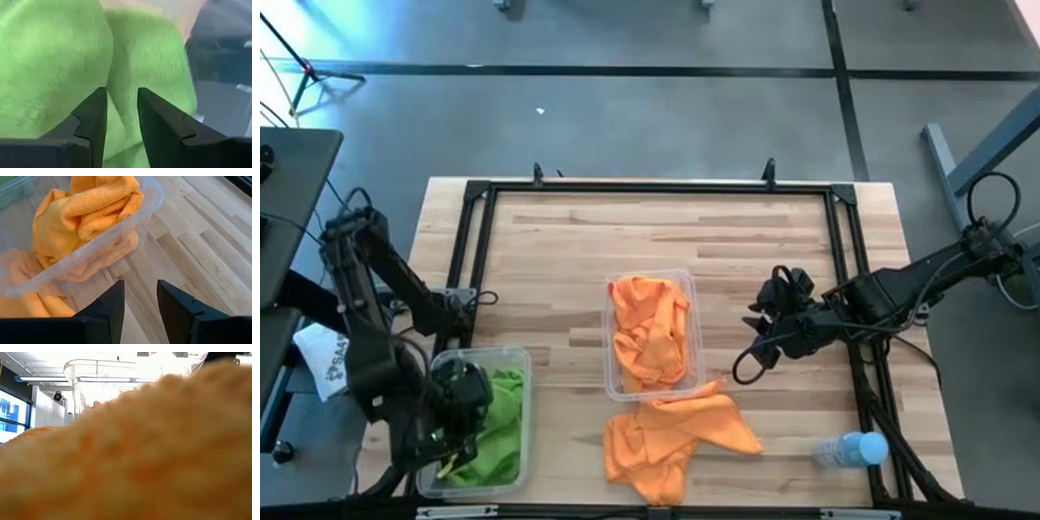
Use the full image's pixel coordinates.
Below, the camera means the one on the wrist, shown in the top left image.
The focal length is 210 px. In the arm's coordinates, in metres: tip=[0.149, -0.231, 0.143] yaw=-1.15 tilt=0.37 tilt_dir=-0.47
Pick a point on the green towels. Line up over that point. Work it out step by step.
Green towels: pixel (40, 54)
Spot straight below the gripper: (77, 62)
Offset right in the picture ≈ -0.042 m
Offset up in the picture ≈ 0.023 m
Picture right, in the arm's axes = (cos(yaw), sin(yaw)) = (cos(-1.15), sin(-1.15)) = (0.408, -0.913)
Picture up, in the arm's axes = (-sin(yaw), cos(yaw)) = (0.913, 0.408)
Move = offset right * picture right + offset up * picture up = -0.042 * (0.408, -0.913) + 0.023 * (0.913, 0.408) = (0.004, 0.048) m
Target = tip + move = (0.149, -0.231) + (0.004, 0.048) = (0.153, -0.183) m
Length of the move = sqrt(0.004^2 + 0.048^2) = 0.048 m
Already lined up (within 0.02 m)? 0.048 >= 0.02, so no
